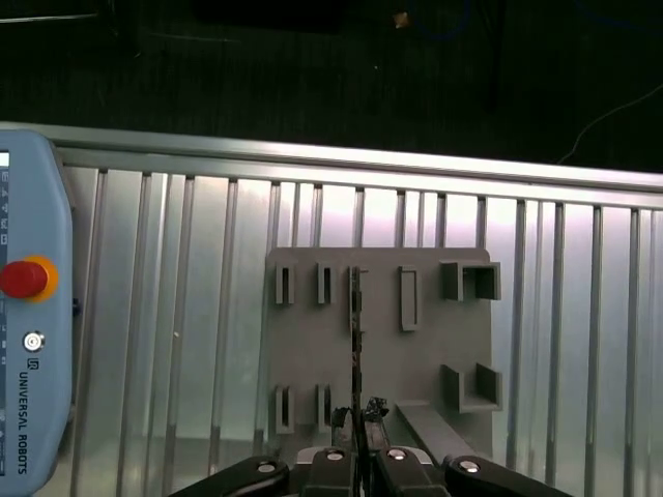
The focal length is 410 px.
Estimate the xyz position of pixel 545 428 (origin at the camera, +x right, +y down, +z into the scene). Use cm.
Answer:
(20.6, 16.7, 38.9)

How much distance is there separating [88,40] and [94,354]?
3.752ft

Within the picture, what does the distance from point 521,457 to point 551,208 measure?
0.241 m

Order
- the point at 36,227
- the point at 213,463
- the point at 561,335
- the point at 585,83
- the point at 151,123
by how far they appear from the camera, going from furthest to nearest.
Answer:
1. the point at 585,83
2. the point at 151,123
3. the point at 561,335
4. the point at 213,463
5. the point at 36,227

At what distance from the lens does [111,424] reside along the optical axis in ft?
1.195

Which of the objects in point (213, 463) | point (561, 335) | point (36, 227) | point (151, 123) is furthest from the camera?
point (151, 123)

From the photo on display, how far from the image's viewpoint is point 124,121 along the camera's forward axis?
1147 mm

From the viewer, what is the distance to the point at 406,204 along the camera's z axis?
1.281ft

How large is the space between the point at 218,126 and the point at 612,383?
1085 millimetres

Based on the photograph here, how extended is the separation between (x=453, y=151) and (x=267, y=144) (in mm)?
953

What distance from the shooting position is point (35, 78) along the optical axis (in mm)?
1132

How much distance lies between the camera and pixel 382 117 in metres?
1.198

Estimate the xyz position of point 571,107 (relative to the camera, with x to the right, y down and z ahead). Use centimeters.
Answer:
(74.0, -45.2, 124.7)

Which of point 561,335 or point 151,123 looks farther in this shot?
point 151,123

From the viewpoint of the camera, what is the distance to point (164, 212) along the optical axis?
37.5 cm

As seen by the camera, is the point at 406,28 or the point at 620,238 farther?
the point at 406,28

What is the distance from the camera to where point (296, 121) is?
117.9cm

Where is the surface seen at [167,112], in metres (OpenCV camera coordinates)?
(-0.460, -0.401, 1.154)

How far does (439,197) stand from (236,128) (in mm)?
906

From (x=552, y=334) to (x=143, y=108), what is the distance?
1167 mm

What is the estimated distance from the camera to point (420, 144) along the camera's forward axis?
1.204 m

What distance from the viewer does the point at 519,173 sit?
1.301 ft
